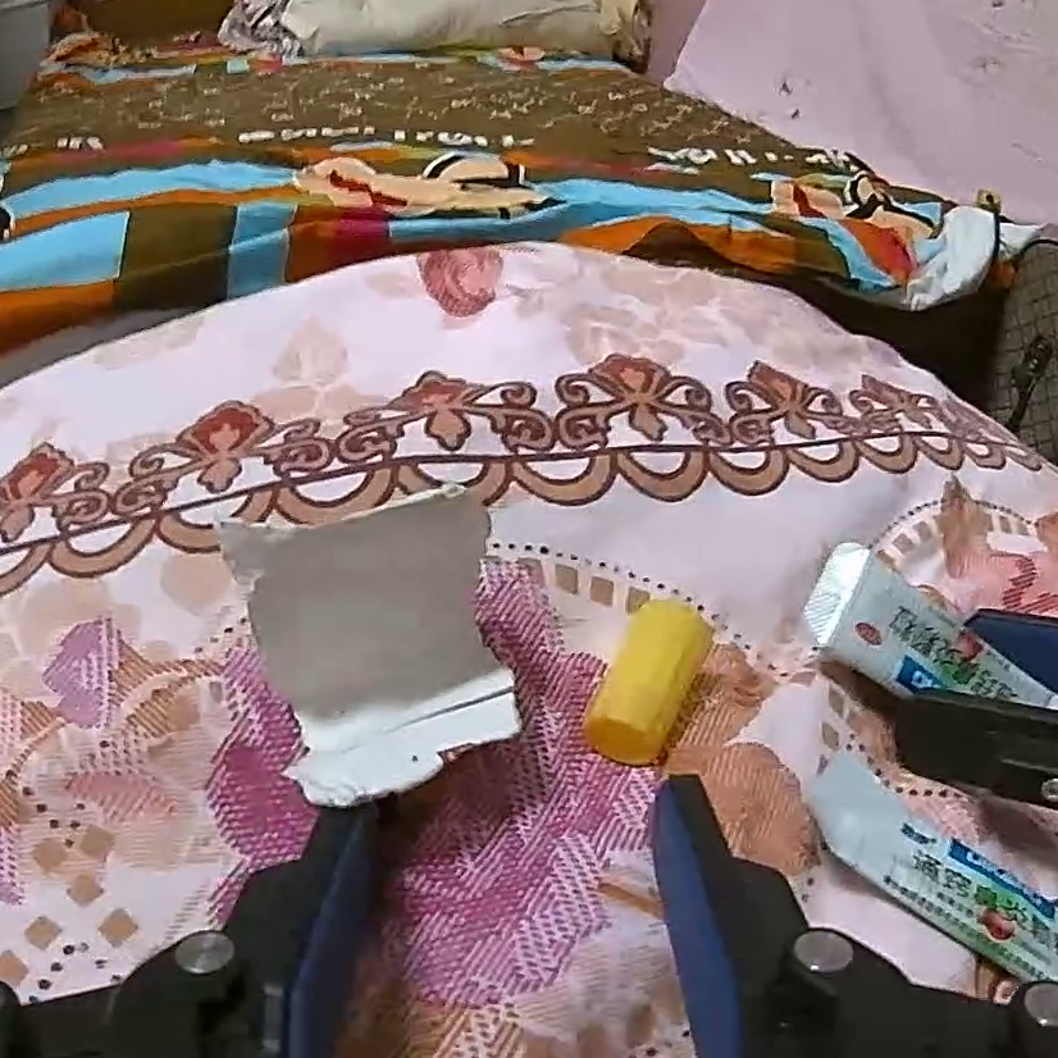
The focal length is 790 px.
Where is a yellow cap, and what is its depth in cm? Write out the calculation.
Location: (647, 674)
Endpoints: (611, 664), (684, 699)
Span in the image = sqrt((684 - 611)^2 + (699 - 664)^2) = 81 px
Real span ≈ 1.4 cm
Distance = focal length * real span / span in the image = 790 * 1.4 / 81 = 13.7 cm
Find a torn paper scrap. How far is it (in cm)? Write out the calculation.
Location: (369, 662)
Endpoints: (350, 516), (397, 793)
Span in the image = sqrt((397 - 350)^2 + (793 - 516)^2) = 281 px
Real span ≈ 4.1 cm
Distance = focal length * real span / span in the image = 790 * 4.1 / 281 = 11.5 cm
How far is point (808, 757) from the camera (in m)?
0.135
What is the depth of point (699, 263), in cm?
60.4
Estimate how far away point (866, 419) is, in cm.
20.7
